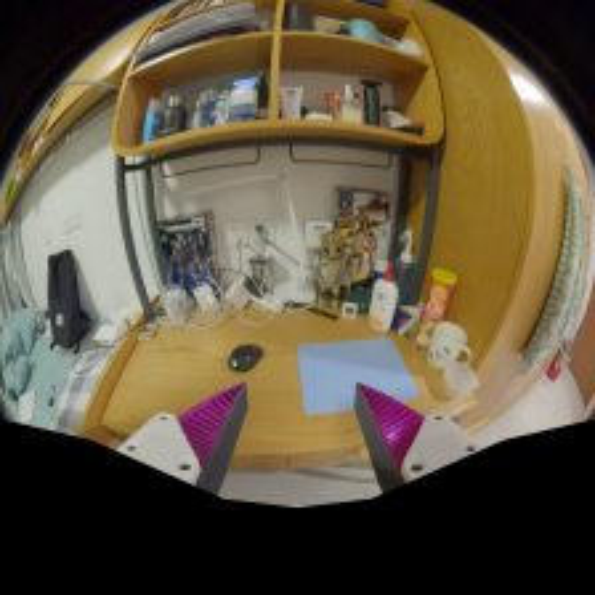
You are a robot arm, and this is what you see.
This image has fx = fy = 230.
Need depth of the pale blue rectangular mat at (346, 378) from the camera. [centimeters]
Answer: Approximately 50 cm.
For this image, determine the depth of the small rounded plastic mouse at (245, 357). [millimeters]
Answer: Depth: 528 mm.
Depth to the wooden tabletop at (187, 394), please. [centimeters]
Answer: It's about 46 cm away.
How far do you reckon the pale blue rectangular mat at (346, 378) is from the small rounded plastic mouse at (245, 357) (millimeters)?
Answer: About 240 mm, straight-line.
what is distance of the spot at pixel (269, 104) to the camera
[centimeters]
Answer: I'd say 42 cm.
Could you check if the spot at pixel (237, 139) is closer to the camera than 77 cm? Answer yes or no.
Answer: yes
